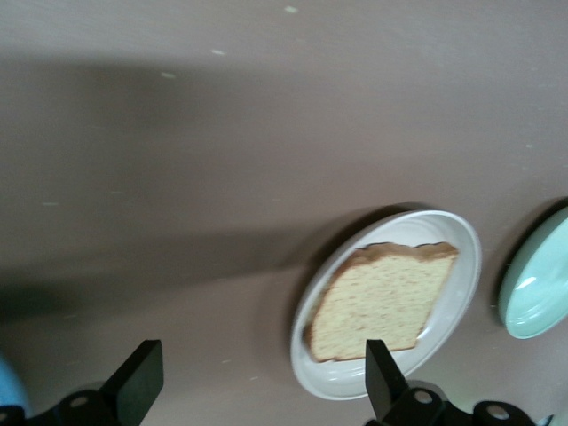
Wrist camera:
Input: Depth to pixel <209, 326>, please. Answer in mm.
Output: Its depth is about 256 mm.
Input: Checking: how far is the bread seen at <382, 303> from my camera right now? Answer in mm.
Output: 297 mm.
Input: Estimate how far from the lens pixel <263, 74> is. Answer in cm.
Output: Around 19.8 cm.
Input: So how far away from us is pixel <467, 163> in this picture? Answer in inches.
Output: The camera is 11.9 in from pixel <467, 163>.
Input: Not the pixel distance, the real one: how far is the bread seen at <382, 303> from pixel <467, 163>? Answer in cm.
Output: Approximately 14.4 cm.
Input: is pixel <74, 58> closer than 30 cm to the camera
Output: yep
